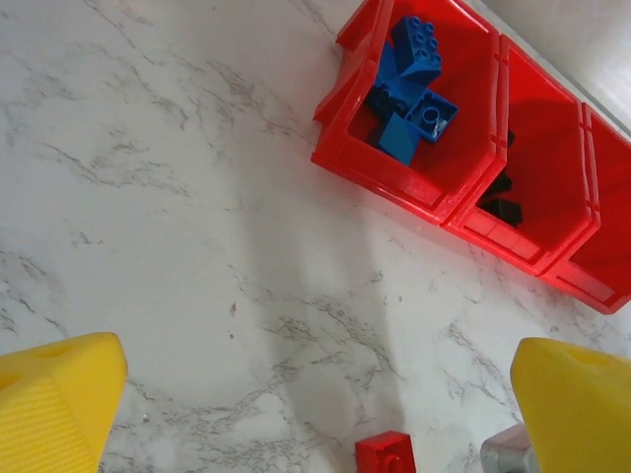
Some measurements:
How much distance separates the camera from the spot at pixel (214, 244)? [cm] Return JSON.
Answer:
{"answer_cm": 24.6}
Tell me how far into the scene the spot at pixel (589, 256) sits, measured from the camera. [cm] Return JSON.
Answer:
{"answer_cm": 42.9}
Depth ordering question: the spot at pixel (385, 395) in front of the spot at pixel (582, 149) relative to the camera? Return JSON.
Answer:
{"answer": true}
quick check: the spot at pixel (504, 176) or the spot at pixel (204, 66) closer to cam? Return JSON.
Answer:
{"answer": "spot at pixel (204, 66)"}
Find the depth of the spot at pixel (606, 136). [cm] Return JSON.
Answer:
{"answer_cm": 39.9}
